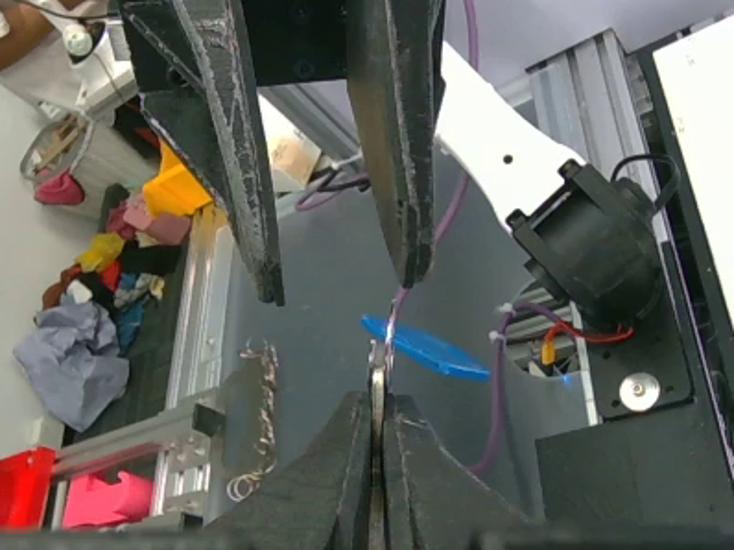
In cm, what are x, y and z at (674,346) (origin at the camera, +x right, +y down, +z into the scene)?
(22.5, 5.2, 52.1)

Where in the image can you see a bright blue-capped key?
(428,349)

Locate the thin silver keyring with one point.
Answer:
[384, 360]

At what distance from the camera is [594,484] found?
51.2 centimetres

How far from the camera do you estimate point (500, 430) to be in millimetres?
582

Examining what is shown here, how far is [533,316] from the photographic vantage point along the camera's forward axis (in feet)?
1.990

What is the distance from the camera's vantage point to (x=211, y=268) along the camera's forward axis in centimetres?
94.1

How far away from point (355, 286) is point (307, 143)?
0.712 ft

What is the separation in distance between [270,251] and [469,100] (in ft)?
1.264

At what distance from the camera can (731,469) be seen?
46.4 centimetres

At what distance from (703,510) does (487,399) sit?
0.193 metres

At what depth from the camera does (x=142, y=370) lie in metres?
2.423

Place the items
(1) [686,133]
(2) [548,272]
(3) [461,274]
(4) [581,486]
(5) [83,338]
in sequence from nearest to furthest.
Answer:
(2) [548,272] → (4) [581,486] → (1) [686,133] → (3) [461,274] → (5) [83,338]

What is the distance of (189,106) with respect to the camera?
17.2 centimetres

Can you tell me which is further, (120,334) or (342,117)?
(120,334)

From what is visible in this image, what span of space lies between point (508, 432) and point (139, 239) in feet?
7.498

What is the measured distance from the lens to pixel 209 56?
127mm

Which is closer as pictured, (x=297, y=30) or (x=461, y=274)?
(x=297, y=30)

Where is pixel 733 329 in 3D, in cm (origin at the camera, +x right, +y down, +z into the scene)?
(26.4, 3.9, 51.1)
